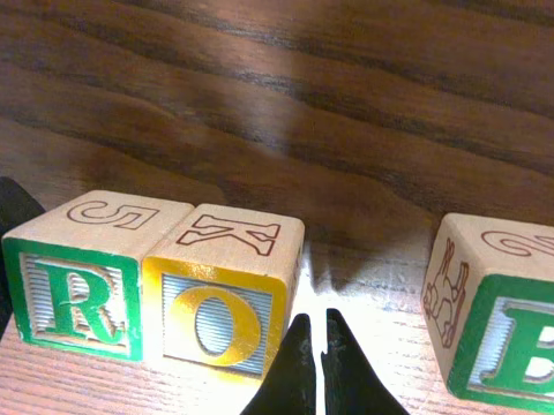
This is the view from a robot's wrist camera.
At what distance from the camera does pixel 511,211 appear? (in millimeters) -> 88
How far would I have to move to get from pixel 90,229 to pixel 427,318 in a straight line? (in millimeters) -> 81
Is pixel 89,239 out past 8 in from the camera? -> No.
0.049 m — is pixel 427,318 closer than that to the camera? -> No.
